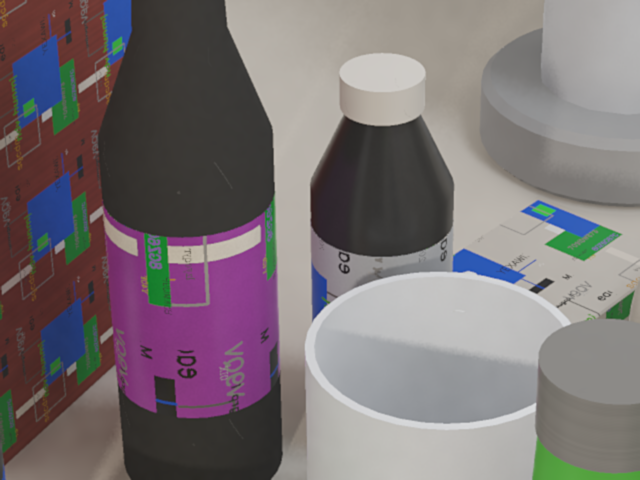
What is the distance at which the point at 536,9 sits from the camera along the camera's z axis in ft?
3.546

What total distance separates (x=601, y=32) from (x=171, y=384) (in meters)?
0.296

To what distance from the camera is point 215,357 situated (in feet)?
2.268

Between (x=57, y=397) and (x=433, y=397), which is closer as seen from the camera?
(x=433, y=397)

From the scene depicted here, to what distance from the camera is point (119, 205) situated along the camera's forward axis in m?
0.669

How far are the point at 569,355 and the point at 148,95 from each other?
278 mm

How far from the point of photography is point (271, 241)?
689 millimetres

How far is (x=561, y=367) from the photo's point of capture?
398mm

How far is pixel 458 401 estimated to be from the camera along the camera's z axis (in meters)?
0.712

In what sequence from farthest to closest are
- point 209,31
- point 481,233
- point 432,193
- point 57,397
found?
point 481,233
point 57,397
point 432,193
point 209,31

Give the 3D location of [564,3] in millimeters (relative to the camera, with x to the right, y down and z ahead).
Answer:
(110, -106, 892)

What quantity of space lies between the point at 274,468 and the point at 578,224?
18.5cm

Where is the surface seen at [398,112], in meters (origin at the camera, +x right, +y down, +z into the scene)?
(0.027, -0.044, 0.685)

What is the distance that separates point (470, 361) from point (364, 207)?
6.6cm

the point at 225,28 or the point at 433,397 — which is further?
the point at 433,397

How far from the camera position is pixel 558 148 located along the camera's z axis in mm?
893

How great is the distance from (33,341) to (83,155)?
0.236 ft

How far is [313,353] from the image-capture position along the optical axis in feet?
2.123

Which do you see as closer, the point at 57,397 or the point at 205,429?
the point at 205,429

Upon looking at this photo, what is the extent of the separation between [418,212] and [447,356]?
0.172 feet

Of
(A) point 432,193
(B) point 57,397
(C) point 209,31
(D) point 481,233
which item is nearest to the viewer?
(C) point 209,31

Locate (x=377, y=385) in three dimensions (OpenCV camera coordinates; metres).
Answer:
(0.020, 0.052, 0.703)

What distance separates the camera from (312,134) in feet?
3.162
